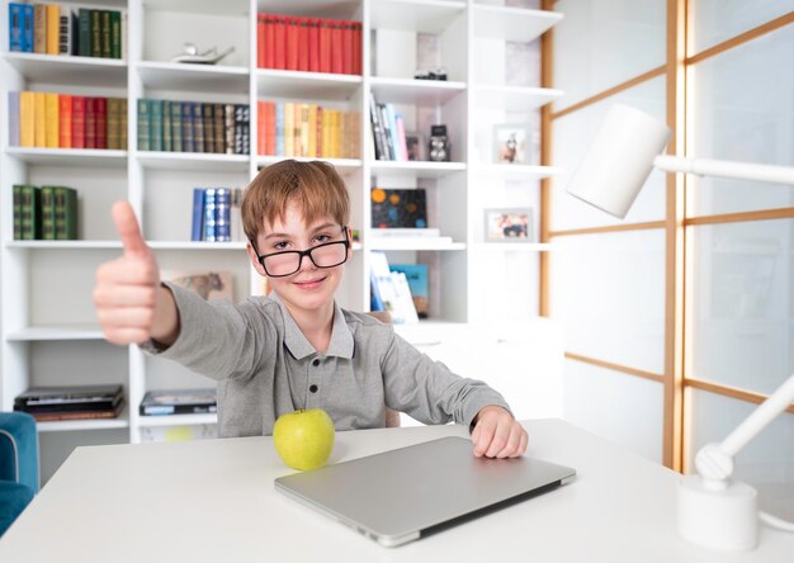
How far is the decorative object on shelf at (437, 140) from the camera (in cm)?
310.4
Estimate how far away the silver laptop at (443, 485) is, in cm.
80.2
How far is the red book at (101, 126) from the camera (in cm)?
277.1
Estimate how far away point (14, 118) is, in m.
2.68
